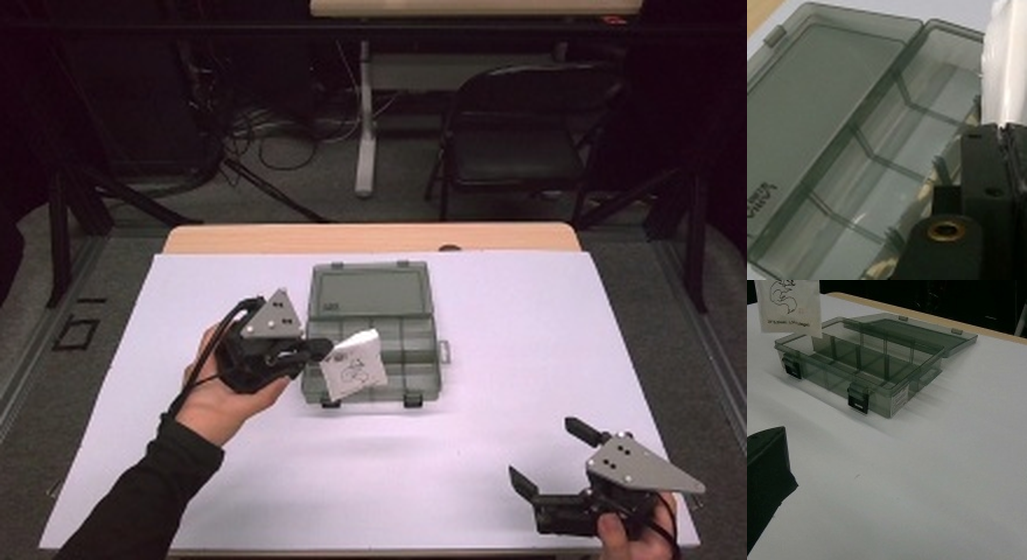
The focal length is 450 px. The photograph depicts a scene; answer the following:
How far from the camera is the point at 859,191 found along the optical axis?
11.89 inches

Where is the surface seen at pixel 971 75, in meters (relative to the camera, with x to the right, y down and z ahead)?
(0.064, -0.048, 0.333)

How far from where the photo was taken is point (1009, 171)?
0.090 metres

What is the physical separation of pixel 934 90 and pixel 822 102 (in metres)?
0.083

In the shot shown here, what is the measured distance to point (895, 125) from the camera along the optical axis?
324mm

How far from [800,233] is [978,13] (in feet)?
0.723

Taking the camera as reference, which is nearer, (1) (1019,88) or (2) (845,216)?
(1) (1019,88)

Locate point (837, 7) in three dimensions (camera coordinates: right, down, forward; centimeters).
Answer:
(-3.8, -10.8, 38.8)

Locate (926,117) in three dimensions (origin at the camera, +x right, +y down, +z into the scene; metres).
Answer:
(0.029, -0.016, 0.321)

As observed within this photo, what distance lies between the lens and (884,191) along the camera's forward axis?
11.70 inches

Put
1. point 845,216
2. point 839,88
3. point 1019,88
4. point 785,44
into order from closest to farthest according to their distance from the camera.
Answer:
point 1019,88 < point 845,216 < point 839,88 < point 785,44

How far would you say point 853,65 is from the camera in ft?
1.171

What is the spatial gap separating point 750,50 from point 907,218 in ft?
0.778

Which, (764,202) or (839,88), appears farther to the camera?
(839,88)

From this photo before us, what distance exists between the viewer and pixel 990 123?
111 mm

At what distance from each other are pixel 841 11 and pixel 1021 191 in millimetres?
330

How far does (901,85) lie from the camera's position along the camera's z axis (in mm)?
317

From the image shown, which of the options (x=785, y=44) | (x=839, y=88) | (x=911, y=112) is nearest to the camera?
(x=911, y=112)

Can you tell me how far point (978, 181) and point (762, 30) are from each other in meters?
0.375

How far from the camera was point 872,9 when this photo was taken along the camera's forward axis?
40.3cm

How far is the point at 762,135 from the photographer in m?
0.348

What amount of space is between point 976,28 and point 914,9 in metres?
0.060

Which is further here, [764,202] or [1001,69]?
[764,202]
